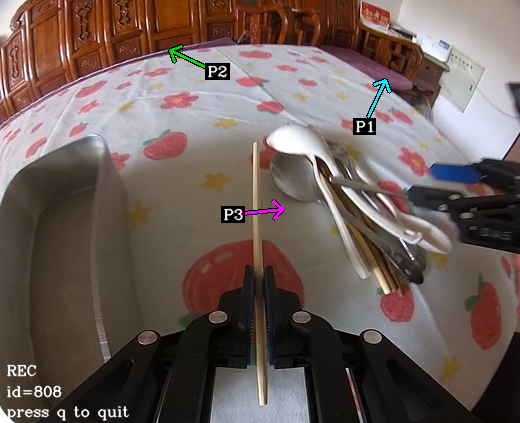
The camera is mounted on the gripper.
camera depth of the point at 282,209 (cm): 18.0
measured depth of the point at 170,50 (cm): 82.2
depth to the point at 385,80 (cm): 78.2
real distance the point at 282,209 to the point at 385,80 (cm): 99.9
